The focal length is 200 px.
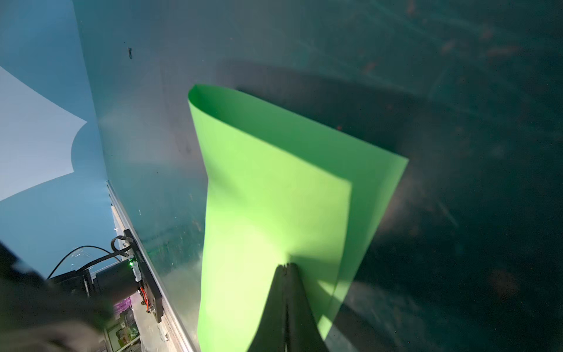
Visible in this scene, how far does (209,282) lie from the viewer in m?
0.161

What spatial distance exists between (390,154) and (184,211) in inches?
6.74

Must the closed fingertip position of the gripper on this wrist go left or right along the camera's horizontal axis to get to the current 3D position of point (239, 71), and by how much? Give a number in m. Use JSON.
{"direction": "left", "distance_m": 0.018}

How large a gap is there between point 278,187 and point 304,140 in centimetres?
2.4

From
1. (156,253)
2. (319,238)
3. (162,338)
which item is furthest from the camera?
(162,338)

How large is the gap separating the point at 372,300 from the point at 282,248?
0.131 ft

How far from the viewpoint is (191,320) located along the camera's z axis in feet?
0.769

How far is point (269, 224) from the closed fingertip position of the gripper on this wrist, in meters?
0.024

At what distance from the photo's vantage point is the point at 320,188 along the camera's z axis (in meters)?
0.071

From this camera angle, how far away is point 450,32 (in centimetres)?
4.2

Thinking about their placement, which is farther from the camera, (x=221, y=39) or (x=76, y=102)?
(x=76, y=102)

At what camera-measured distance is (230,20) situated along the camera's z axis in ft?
0.267

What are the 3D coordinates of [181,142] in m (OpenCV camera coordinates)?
(-0.072, -0.014, 0.140)

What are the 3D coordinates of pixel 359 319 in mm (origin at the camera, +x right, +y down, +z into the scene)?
(28, 54, 73)

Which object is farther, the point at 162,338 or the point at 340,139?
the point at 162,338

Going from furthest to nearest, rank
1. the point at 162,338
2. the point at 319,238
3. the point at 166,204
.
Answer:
the point at 162,338, the point at 166,204, the point at 319,238

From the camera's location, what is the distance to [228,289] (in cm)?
14.0

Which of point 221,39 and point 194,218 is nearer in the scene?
point 221,39

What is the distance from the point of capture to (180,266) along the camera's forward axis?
0.716 ft

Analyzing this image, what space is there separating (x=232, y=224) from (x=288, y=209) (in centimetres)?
5.1

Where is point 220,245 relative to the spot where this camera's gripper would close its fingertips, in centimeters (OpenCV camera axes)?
(-4.1, 0.1, 3.9)

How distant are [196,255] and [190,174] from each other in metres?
0.077

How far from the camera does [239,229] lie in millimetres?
114

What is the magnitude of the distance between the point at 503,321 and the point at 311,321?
1.87 inches

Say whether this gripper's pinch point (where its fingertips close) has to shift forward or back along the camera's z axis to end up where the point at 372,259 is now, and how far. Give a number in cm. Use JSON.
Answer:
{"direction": "back", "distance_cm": 3.0}

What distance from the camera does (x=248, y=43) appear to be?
0.078 metres

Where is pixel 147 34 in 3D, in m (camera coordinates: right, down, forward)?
(-0.097, -0.086, 0.139)
